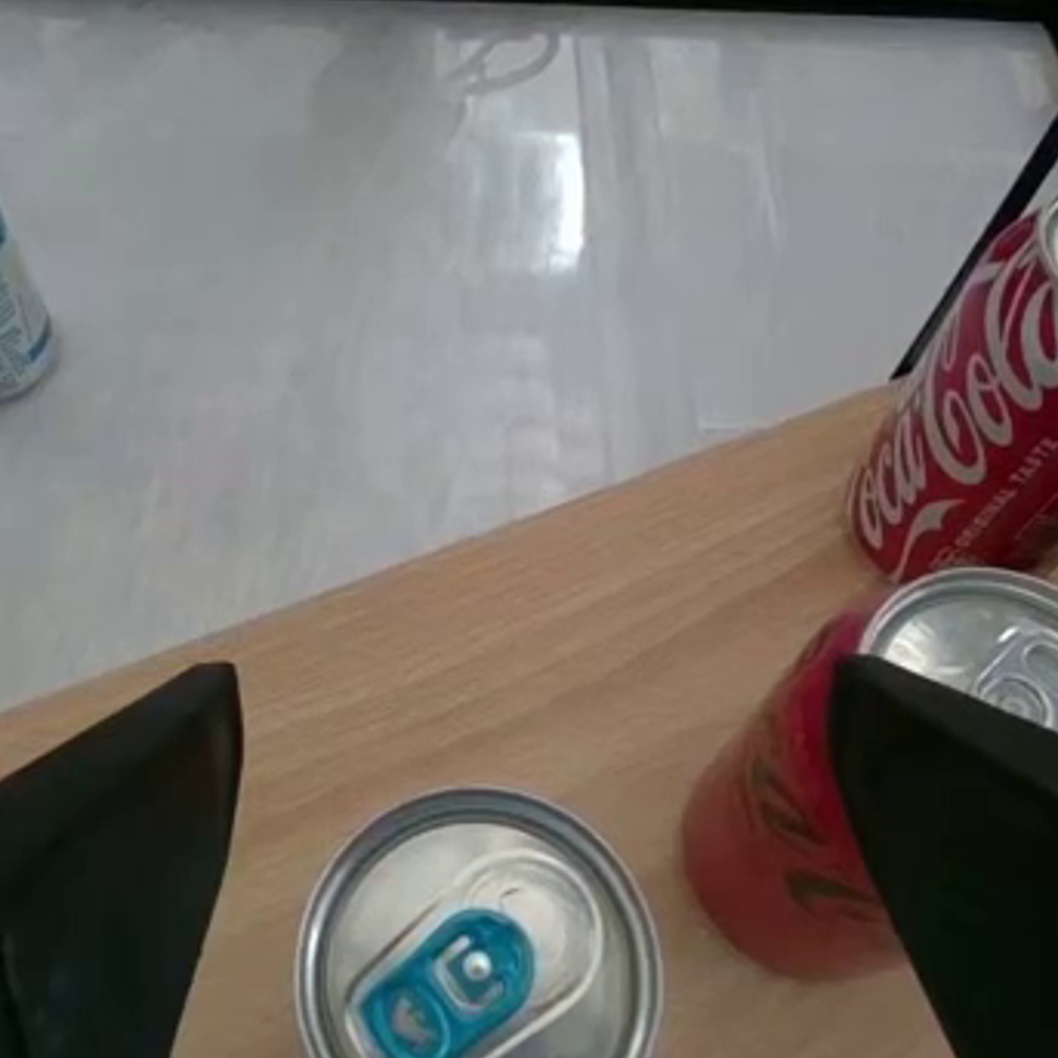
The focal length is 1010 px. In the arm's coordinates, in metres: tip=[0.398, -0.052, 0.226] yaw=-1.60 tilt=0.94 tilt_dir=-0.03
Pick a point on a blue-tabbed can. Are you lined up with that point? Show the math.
Blue-tabbed can: at (476, 954)
Where the gripper would land if lowered vertically: (508, 846)
Error right in the picture ≈ -0.005 m
Error up in the picture ≈ -0.014 m
Picture right, in the arm's axes = (cos(yaw), sin(yaw)) = (cos(-1.60), sin(-1.60)) = (-0.029, -1.000)
Picture up, in the arm's axes = (-sin(yaw), cos(yaw)) = (1.000, -0.029)
Move = error right × picture right + error up × picture up = -0.005 × (-0.029, -1.000) + (-0.014) × (1.000, -0.029) = (-0.014, 0.005) m
Target = tip + move = (0.398, -0.052) + (-0.014, 0.005) = (0.384, -0.047) m
Length of the move = √((-0.014)² + 0.005²) = 0.015 m
Lined up (within 0.02 m)? 0.015 < 0.02, so yes
